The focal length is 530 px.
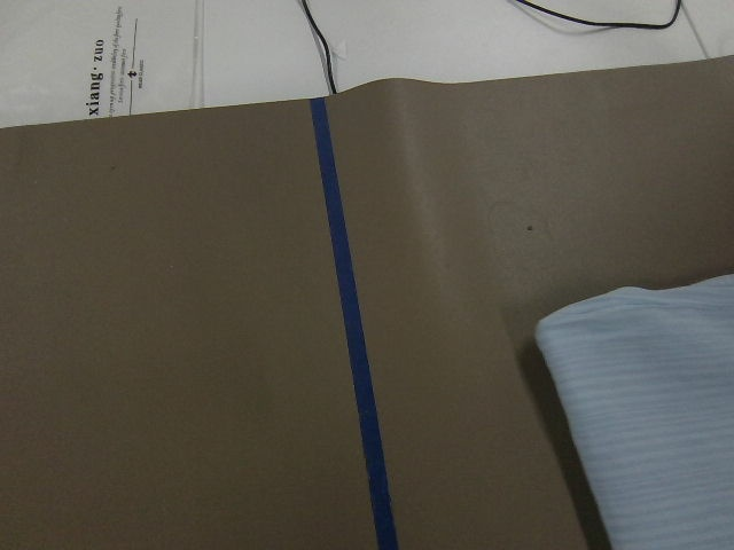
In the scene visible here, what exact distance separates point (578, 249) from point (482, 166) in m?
0.082

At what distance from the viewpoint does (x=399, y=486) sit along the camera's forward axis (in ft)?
0.919

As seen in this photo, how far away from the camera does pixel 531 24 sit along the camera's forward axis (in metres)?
0.550

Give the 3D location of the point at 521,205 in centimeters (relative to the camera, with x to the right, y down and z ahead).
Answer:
(9.9, -4.7, 34.5)

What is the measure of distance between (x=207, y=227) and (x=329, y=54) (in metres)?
0.273

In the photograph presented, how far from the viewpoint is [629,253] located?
0.337 m

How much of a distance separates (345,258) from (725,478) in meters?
0.245

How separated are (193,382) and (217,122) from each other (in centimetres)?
17.2

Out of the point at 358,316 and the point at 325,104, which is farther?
the point at 325,104

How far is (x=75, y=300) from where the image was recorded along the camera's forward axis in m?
0.307

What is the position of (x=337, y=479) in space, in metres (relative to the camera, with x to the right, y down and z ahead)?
(-0.016, 0.106, 0.280)

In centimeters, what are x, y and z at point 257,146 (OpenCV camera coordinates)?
(-7.2, -8.7, 35.0)

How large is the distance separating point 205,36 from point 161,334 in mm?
341

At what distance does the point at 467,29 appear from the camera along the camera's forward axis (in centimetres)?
54.1

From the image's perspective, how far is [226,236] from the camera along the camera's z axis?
1.069 ft

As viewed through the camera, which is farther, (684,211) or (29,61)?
(29,61)

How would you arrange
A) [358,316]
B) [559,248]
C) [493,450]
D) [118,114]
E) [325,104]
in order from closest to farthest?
[493,450] → [358,316] → [559,248] → [325,104] → [118,114]

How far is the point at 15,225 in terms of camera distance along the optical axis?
321 millimetres

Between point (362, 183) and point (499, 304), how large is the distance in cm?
11.5

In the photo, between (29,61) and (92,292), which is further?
(29,61)

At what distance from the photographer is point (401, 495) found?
0.914 ft

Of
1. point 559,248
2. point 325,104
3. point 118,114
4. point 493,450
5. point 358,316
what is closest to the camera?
point 493,450

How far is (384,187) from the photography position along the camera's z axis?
13.54 inches
